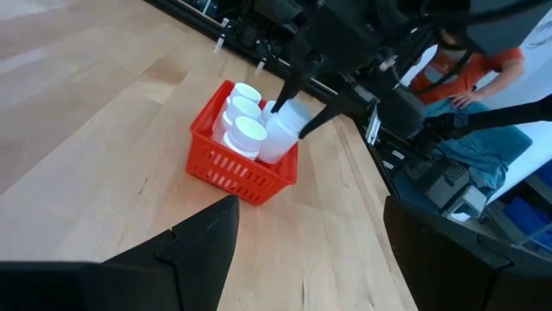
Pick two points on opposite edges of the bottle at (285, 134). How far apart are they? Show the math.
Real size ≈ 4.0 cm
Edges: (267, 121), (296, 142)
Size in pixels = √((296 − 267)² + (142 − 121)²) = 36 px
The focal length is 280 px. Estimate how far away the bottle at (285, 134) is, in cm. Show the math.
Depth = focal length × real size / size in pixels = 280 × 4.0 / 36 = 31.1 cm
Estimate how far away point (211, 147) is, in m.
0.26
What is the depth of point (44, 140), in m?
0.23
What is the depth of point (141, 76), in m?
0.39
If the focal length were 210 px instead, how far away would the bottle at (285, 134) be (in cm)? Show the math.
Depth = focal length × real size / size in pixels = 210 × 4.0 / 36 = 23.3 cm
